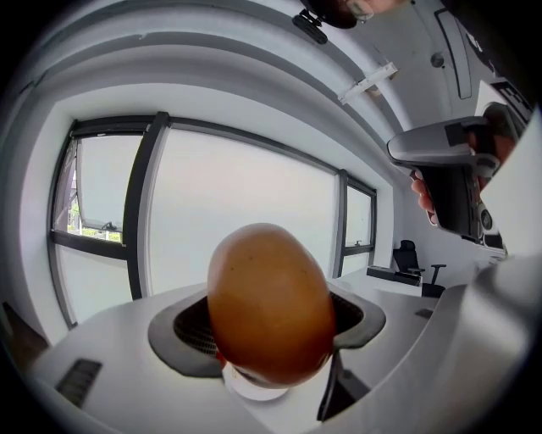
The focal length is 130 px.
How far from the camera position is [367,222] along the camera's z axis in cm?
155.8

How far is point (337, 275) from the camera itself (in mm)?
1165

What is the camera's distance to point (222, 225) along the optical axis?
782 mm

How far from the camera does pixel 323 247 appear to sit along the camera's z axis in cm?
118.8

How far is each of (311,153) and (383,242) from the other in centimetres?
158.4

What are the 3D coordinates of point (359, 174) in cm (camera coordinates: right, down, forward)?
(99.0, -48.4, 122.7)

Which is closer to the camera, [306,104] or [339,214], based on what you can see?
[306,104]

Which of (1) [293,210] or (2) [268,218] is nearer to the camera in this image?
(2) [268,218]

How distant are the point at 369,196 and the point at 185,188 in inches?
83.92

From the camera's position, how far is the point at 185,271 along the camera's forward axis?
2.199 ft

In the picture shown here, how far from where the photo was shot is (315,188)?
1146mm

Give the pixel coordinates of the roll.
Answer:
(269, 304)

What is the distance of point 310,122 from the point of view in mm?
679

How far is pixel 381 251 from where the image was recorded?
1450mm

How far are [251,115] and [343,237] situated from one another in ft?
4.246

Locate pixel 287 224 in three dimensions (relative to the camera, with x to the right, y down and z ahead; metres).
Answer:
(0.130, 0.054, 1.000)

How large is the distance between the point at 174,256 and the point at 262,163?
2.847 feet
